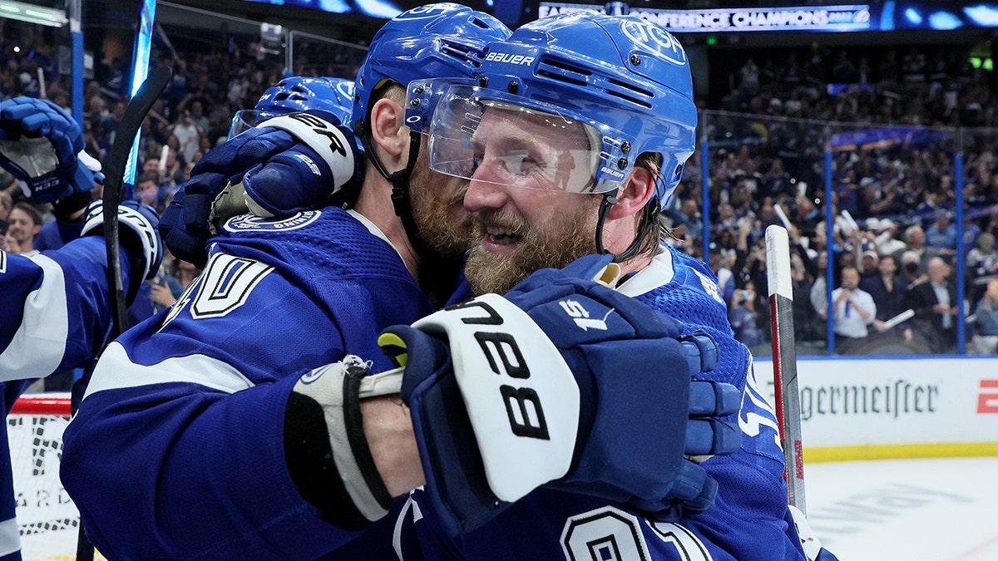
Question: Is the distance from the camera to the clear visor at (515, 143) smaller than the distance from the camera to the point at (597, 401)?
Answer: No.

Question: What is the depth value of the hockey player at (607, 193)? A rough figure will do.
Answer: 1.4 m.

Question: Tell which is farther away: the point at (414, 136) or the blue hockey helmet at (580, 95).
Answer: The point at (414, 136).

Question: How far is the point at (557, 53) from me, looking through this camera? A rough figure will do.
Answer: 1.3 m.

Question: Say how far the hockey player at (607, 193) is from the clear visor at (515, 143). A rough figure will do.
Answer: 0.1 m.

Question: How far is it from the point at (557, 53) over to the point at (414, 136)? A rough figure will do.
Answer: 0.3 m.

